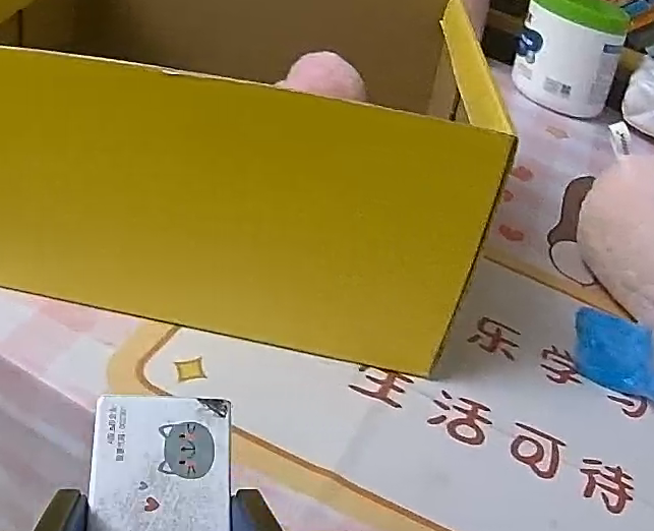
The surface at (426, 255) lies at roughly 29.9 centimeters from the camera.
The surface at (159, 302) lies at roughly 32.3 centimeters from the camera.
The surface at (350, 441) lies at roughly 29.9 centimeters from the camera.
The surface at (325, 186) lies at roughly 28.4 centimeters from the camera.
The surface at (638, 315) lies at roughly 40.1 centimeters from the camera.
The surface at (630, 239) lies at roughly 39.6 centimeters from the camera.
